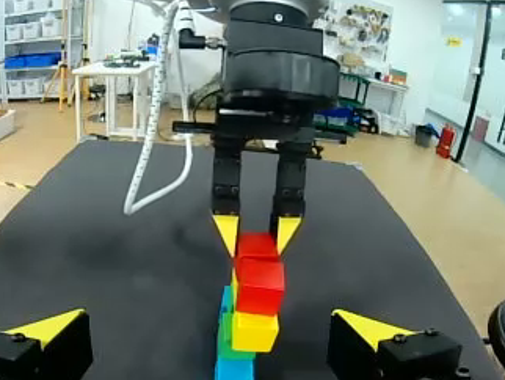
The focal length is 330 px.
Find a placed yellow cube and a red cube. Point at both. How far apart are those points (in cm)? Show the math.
Placed yellow cube: at (254, 332), depth ≈ 22.5 cm
Red cube: at (259, 277), depth ≈ 22.7 cm
Difference across the image ≈ 4.1 cm
Depth difference = 22.7 - 22.5 = 0.2 cm
Distance = √(difference across the image² + depth difference²) = √(4.1² + 0.2²) = 4.1 cm
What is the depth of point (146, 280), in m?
0.372
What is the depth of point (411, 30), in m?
3.759
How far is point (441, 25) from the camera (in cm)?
363.7
